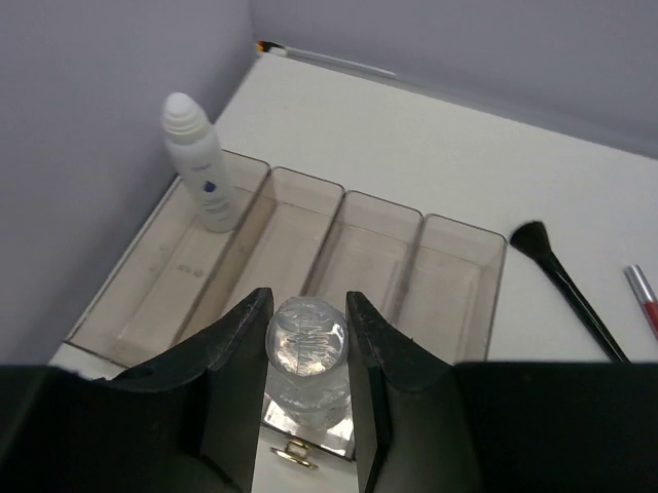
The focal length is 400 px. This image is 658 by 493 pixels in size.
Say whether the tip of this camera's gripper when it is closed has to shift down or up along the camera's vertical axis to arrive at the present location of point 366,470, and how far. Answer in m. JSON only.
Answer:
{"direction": "down", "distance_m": 0.033}

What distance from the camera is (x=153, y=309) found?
1.279 ft

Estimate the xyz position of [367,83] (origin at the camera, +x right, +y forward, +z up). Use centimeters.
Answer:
(5.9, 55.4, 23.4)

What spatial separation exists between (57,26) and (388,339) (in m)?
0.37

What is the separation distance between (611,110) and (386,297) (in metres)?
0.39

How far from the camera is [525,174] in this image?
481mm

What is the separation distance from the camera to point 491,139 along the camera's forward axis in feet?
1.67

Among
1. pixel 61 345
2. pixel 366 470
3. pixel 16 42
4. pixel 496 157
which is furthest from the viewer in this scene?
pixel 496 157

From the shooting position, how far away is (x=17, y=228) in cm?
33.3

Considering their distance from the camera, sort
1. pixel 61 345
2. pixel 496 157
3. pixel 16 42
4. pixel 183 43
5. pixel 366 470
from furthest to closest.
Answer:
pixel 496 157, pixel 183 43, pixel 61 345, pixel 16 42, pixel 366 470

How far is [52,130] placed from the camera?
1.103ft

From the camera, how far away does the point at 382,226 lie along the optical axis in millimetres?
420

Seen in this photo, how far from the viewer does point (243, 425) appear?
0.10 metres

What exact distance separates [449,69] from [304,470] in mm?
514

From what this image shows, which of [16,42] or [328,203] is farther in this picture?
[328,203]

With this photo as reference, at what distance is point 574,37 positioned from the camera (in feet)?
1.48

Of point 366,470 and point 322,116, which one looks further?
point 322,116

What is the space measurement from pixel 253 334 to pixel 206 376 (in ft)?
0.14

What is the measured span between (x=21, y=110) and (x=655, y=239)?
0.62m

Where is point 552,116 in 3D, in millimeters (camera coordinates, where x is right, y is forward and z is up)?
(310, 541, 186)

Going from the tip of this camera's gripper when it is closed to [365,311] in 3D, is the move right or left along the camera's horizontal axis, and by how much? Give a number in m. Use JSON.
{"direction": "right", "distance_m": 0.017}

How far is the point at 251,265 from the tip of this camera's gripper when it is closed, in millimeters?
272

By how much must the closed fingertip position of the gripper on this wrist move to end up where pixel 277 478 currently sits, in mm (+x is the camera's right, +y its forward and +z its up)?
(-33, 174, -166)

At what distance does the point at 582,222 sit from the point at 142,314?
481mm

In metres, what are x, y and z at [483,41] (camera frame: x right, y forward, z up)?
(0.197, 0.493, 0.262)

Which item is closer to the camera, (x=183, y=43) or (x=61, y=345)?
(x=61, y=345)

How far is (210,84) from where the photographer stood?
21.15 inches
